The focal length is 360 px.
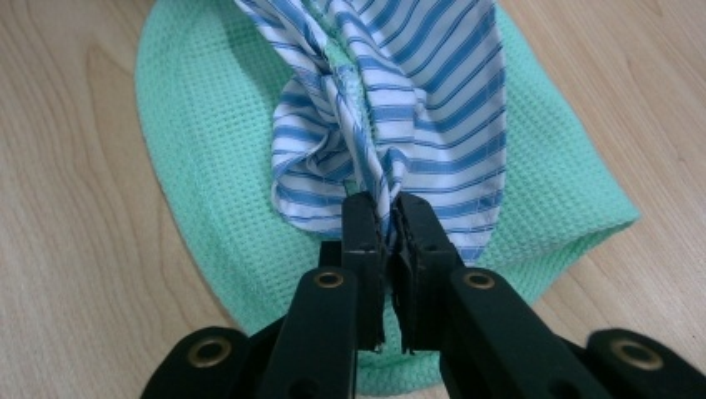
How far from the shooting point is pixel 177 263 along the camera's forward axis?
107 millimetres

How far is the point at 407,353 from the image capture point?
0.313 feet

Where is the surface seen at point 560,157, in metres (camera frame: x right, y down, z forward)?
(0.075, -0.015, 0.131)

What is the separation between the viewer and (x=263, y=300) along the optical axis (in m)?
0.108

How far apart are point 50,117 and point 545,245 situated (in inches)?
6.48

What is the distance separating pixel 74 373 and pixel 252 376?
70 mm

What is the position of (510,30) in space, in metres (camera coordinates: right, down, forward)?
(0.065, -0.069, 0.147)

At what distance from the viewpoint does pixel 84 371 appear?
0.093m

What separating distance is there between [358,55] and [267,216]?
0.163ft

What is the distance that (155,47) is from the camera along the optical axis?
124 mm

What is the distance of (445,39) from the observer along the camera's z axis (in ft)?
0.352

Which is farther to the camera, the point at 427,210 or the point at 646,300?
the point at 646,300

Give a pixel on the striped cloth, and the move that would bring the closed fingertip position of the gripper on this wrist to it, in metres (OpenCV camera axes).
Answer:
[378,178], offset (-0.002, -0.012, -0.021)

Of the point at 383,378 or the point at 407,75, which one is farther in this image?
the point at 407,75

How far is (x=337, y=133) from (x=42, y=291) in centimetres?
9.0

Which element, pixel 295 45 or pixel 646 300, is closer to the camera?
pixel 295 45

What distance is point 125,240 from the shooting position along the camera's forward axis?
0.105 m

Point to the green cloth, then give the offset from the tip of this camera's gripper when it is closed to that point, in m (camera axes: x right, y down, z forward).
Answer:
[208,125], offset (-0.057, -0.031, 0.008)

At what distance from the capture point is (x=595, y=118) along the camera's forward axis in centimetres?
16.9
